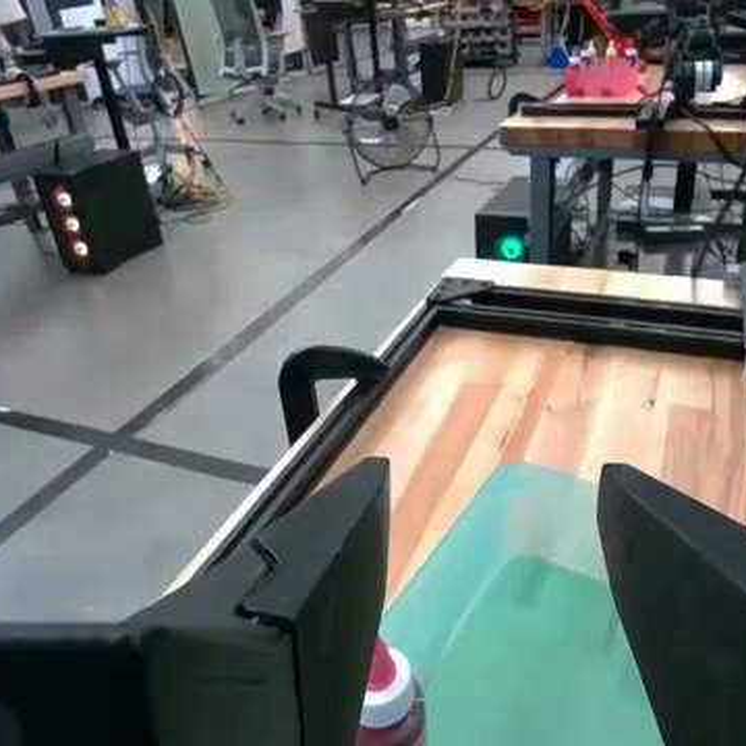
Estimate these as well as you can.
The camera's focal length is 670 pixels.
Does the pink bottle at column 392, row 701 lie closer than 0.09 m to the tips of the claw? No
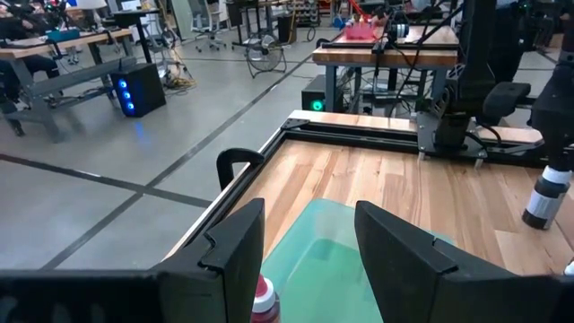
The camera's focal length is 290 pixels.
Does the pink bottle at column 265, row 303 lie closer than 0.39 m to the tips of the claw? Yes
